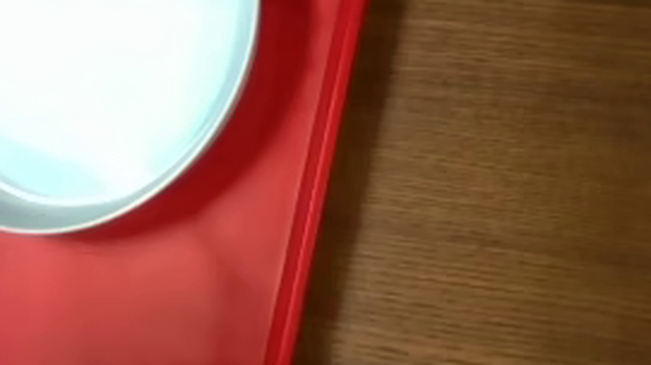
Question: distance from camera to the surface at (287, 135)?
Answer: 32.6 cm

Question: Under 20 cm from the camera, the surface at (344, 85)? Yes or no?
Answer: No

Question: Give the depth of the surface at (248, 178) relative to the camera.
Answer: 32.9 cm

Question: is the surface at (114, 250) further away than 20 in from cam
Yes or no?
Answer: No

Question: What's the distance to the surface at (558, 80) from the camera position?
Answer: 29.5 cm

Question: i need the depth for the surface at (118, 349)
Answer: 33.8 cm

